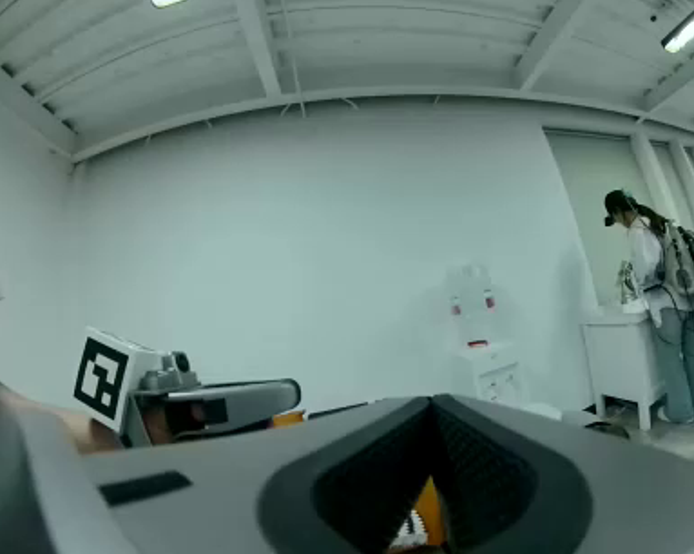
(1) depth check: pixel column 223, row 265 beyond pixel column 298, row 433?
Solution: yes
(2) Report the depth value at pixel column 560, row 203.
Solution: 1.65 m
(3) Guess how far pixel column 370, row 334 is from the lens.
Solution: 1.65 m
